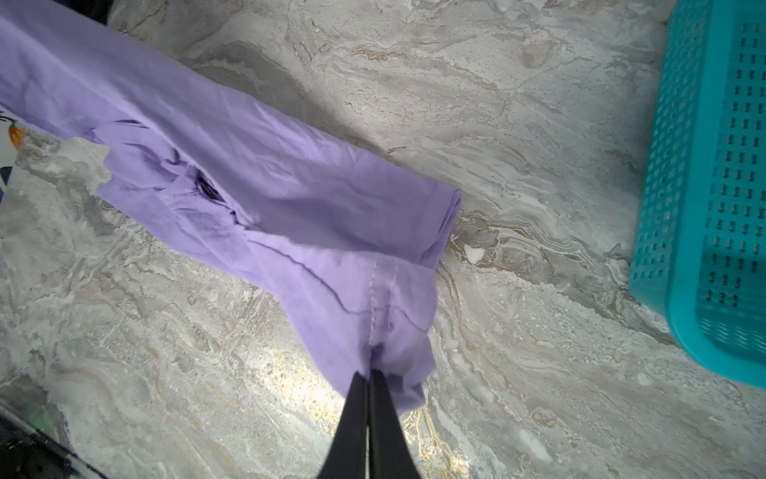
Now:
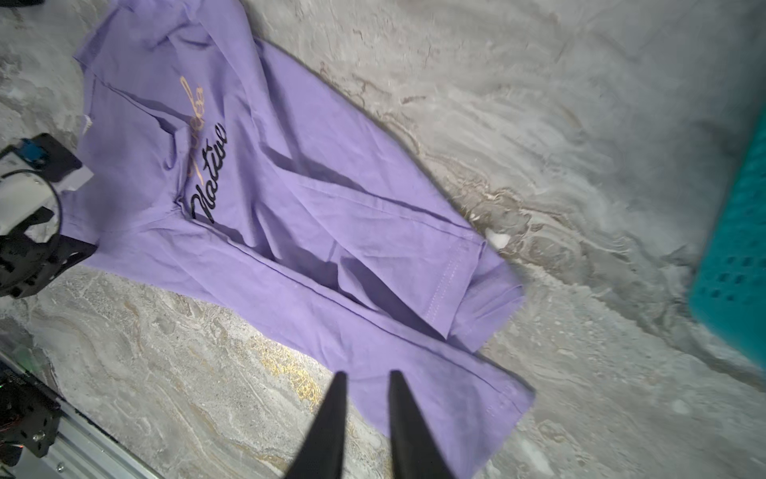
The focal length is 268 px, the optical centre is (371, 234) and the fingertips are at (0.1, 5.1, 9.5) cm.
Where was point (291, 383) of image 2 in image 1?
[306, 405]
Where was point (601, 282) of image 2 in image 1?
[562, 280]
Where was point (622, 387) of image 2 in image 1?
[595, 368]
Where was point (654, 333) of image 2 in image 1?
[610, 317]
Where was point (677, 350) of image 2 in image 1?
[631, 329]
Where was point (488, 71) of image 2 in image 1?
[451, 125]
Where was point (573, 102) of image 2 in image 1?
[517, 143]
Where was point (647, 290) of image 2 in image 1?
[598, 282]
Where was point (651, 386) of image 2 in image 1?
[617, 364]
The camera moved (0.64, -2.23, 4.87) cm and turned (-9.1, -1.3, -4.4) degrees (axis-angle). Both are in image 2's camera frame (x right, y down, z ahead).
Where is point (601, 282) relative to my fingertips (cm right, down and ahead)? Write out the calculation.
In image 1: (562, 280)
Lens distortion: small
Corrected for the turn = (562, 280) rotated by (9.1, 1.3, 4.4) degrees = (565, 252)
Shift in x = 565 - 601 = -36 px
Pixels from centre = 565 - 371 = 194 px
Depth = (focal length × move right - pixels from centre × move ahead) / shift = (268 × 0.64 - 194 × 4.87) / (-36) = (171.52 - 944.78) / (-36) = -773.26 / (-36) = 21.5 cm
Right of the camera ≈ 18.6 cm
Down from the camera ≈ 3.6 cm
From the fingertips = (right, down, depth) - fingertips = (18.6, 3.6, 21.5) - (0.1, 5.1, 9.5) = (18.5, -1.5, 12.0) cm
Between the fingers? no
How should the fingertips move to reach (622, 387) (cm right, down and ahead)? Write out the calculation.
In image 1: (595, 368)
Lens distortion: small
Corrected for the turn = (595, 368) rotated by (9.1, 1.3, 4.4) degrees = (581, 336)
Shift in y = 336 - 387 = -51 px
Pixels from centre = 336 - 234 = 102 px
Depth = (focal length × move down - pixels from centre × move ahead) / shift = (268 × (-2.23) - 102 × 4.87) / (-51) = (-597.64 - 496.74) / (-51) = -1094.38 / (-51) = 21.5 cm
Right of the camera ≈ 20.3 cm
Down from the camera ≈ 11.4 cm
From the fingertips = (right, down, depth) - fingertips = (20.3, 11.4, 21.5) - (0.1, 5.1, 9.5) = (20.2, 6.3, 12.0) cm
Between the fingers? no
